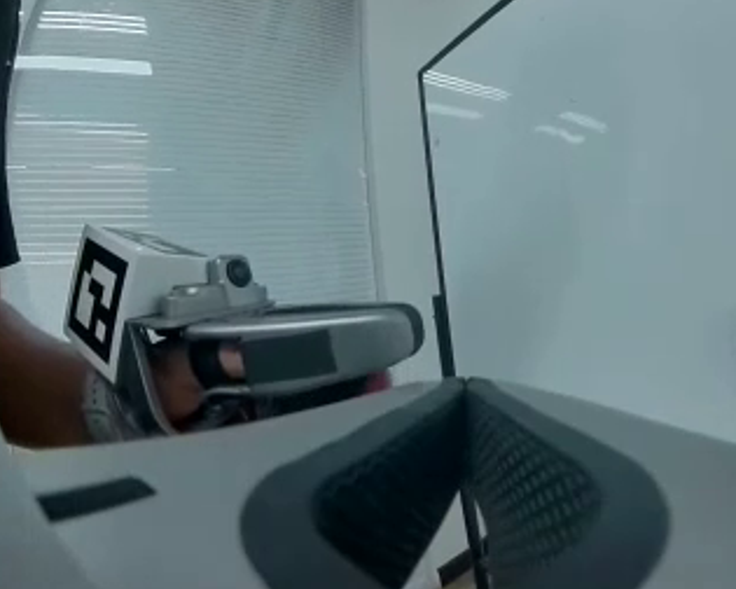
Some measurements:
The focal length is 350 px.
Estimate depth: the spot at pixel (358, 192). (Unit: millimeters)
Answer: 1147 mm, roughly.
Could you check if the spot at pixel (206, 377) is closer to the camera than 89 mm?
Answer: nope
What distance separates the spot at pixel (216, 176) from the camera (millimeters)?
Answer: About 986 mm from the camera.
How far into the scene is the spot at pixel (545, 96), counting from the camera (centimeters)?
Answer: Roughly 46.9 cm from the viewpoint.
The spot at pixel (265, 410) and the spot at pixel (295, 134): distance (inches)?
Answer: approx 41.0 in
